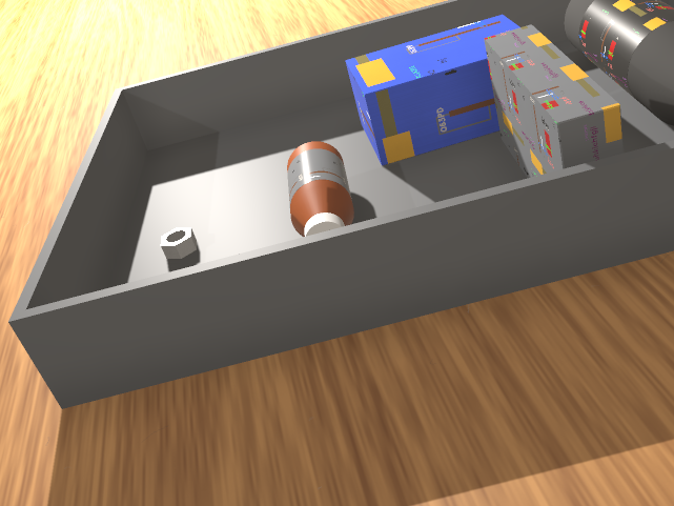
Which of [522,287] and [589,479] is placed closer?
[589,479]

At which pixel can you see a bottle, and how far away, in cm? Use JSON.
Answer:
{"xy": [318, 189], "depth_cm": 56.1}

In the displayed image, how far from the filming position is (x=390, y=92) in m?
0.634

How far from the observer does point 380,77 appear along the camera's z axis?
0.656 m

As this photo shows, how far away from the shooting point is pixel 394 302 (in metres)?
0.484

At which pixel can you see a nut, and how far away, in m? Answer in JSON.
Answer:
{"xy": [179, 243], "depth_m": 0.616}

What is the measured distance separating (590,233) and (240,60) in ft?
1.481

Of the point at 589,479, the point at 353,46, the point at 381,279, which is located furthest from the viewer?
the point at 353,46

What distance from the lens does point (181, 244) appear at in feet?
2.027

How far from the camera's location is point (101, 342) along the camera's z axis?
18.90 inches

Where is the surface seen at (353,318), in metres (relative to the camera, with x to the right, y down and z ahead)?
(0.011, 0.042, 0.488)

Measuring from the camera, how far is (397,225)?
17.86 inches

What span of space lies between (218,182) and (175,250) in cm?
12.5

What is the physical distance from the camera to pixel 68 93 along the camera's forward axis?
109.5cm

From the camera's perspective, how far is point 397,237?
458 mm

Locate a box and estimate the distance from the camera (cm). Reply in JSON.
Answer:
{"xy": [427, 90], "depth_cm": 63.9}

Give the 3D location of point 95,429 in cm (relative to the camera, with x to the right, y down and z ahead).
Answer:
(-15.0, 11.0, 48.1)

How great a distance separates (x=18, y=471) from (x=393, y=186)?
0.346m

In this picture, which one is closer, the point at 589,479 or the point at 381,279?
the point at 589,479

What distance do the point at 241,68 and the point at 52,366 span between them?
412 mm
